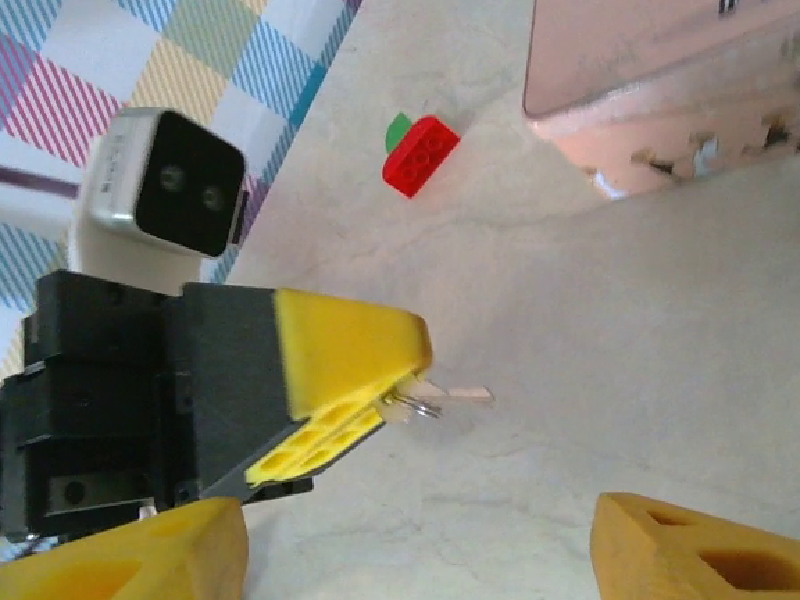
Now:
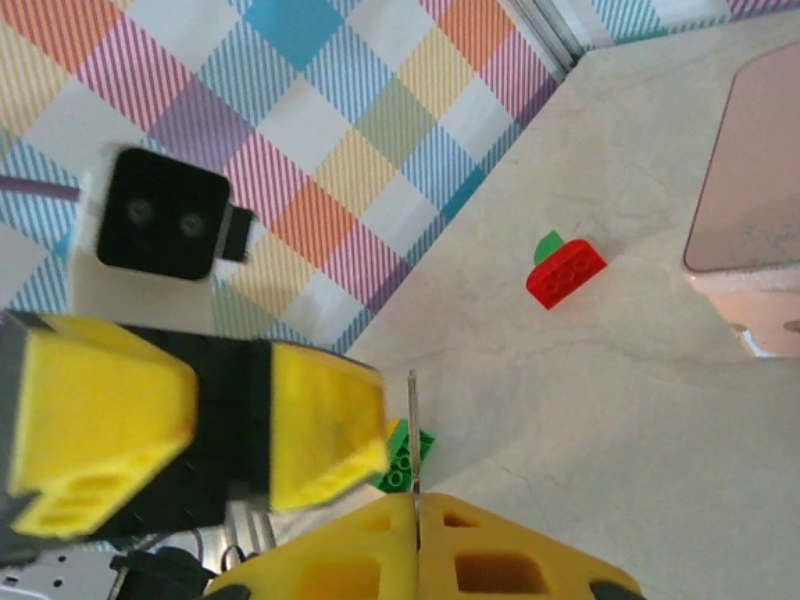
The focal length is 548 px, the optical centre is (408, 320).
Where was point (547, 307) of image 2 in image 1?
[410, 196]
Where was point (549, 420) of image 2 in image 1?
[430, 310]
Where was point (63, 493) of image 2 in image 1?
moved
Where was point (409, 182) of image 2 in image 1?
[245, 93]
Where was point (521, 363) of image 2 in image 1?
[394, 259]
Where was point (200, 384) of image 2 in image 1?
moved
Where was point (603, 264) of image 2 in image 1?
[456, 139]
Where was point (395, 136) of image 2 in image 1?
[215, 41]
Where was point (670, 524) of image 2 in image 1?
[557, 381]
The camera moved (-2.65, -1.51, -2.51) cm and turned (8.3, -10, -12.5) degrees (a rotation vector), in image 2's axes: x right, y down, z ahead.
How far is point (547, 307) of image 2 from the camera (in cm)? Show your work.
Match in image 1: (410, 196)
Lens distortion: small
Corrected for the turn = (410, 196) rotated by (-8.3, 10, 12.5) degrees = (523, 289)
Shift in x = 523 − 547 = -24 px
Pixels from centre = 523 − 408 = 115 px
Depth = (focal length × move right − pixels from centre × move ahead) ÷ shift = (548 × (-2.65) − 115 × (-2.51)) ÷ (-24) = (-1452.2 − (-288.65)) ÷ (-24) = -1163.55 ÷ (-24) = 48.5 cm
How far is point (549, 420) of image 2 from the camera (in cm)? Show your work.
Match in image 1: (430, 310)
Lens distortion: small
Corrected for the turn = (430, 310) rotated by (-8.3, 10, 12.5) degrees = (520, 406)
Shift in x = 520 − 549 = -29 px
Pixels from centre = 520 − 408 = 112 px
Depth = (focal length × move right − pixels from centre × move ahead) ÷ shift = (548 × (-2.65) − 112 × (-2.51)) ÷ (-29) = (-1452.2 − (-281.12)) ÷ (-29) = -1171.08 ÷ (-29) = 40.4 cm
